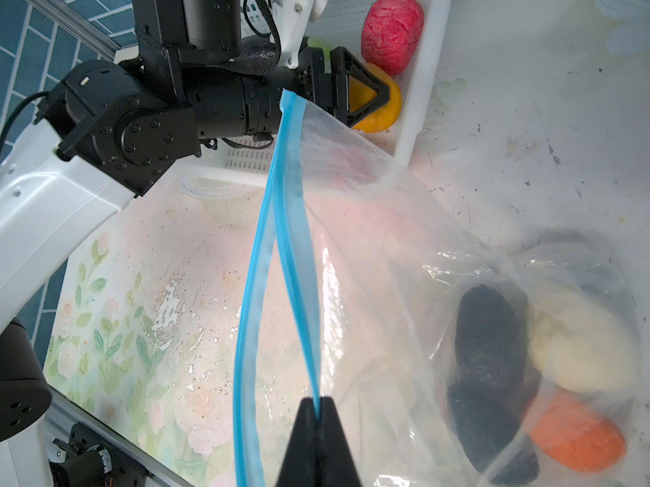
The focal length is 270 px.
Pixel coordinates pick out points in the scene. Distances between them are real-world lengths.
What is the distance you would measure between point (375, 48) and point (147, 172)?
265 millimetres

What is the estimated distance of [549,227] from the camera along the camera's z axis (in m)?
0.288

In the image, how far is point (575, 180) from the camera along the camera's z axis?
28.8 cm

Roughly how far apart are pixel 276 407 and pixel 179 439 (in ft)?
0.610

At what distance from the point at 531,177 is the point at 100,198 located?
38.7cm

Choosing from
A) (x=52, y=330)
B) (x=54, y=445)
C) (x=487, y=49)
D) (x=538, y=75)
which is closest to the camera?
(x=538, y=75)

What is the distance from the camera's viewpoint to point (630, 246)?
0.869ft

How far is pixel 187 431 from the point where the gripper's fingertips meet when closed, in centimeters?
43.1

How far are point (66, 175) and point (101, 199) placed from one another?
0.022 m

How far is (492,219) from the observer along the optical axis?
0.307 meters

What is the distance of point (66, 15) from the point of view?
57.0 centimetres

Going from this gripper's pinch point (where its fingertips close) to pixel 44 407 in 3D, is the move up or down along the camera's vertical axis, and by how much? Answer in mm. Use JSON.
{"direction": "down", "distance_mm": 72}

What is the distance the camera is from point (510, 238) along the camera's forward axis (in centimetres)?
29.8

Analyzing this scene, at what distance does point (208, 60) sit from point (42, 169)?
0.396 ft

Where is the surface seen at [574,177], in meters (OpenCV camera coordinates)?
(0.248, -0.061, 0.288)

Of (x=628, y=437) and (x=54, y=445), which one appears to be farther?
(x=54, y=445)

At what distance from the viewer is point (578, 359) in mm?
247

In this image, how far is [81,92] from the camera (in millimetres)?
168

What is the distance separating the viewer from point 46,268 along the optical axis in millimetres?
178

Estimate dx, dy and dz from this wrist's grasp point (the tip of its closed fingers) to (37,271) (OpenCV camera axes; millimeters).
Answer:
(-188, -36, 84)

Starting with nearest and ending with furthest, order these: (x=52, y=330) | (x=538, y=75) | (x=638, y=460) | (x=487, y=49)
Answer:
(x=638, y=460), (x=538, y=75), (x=487, y=49), (x=52, y=330)

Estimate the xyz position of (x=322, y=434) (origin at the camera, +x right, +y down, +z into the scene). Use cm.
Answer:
(-0.1, 5.0, 7.4)

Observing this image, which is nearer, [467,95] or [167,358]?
[467,95]

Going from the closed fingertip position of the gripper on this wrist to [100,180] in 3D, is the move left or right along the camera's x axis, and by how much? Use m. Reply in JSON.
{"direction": "left", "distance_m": 0.140}

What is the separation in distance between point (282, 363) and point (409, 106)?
0.317m

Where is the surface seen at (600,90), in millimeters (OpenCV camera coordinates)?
(274, -144, 293)

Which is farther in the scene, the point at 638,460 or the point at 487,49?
the point at 487,49
